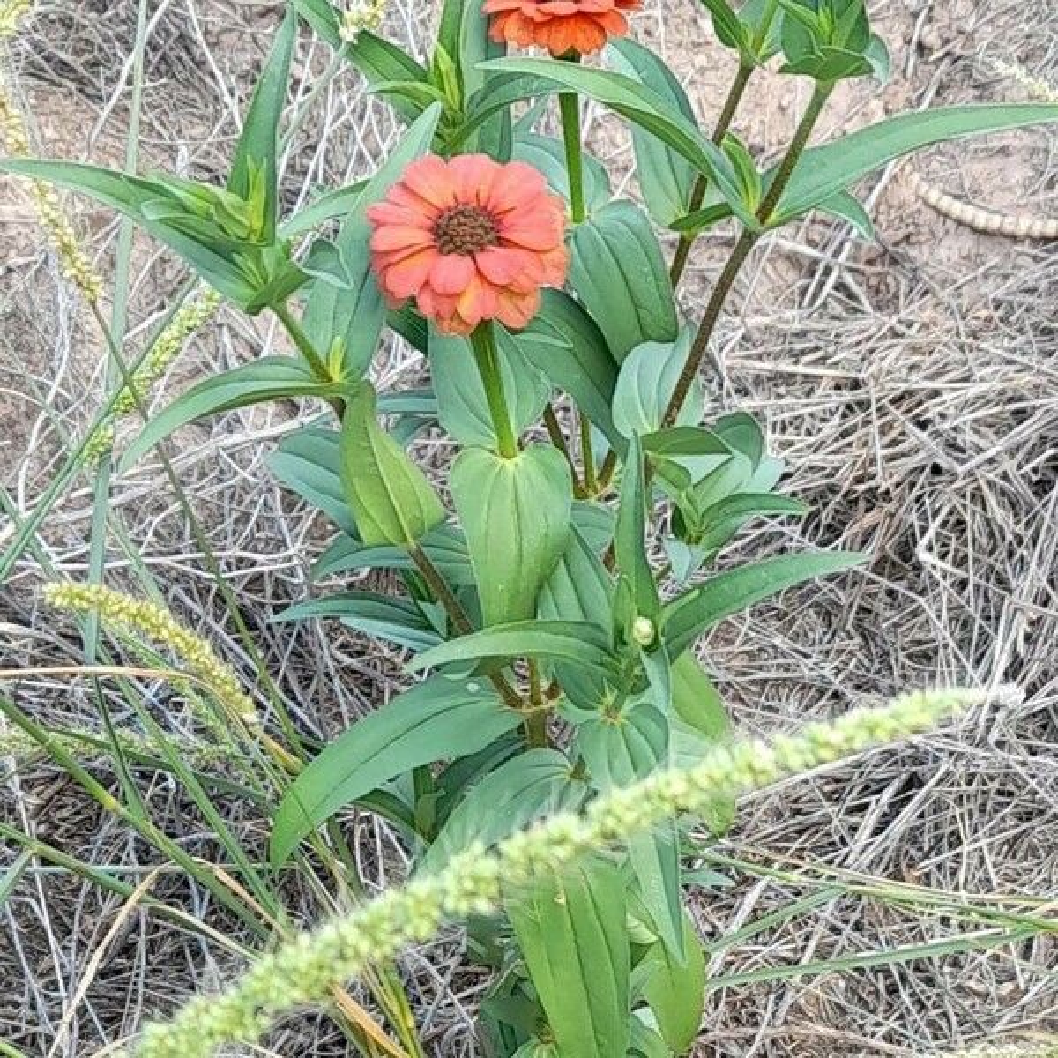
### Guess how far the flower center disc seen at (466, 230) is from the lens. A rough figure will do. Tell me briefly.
0.51m.

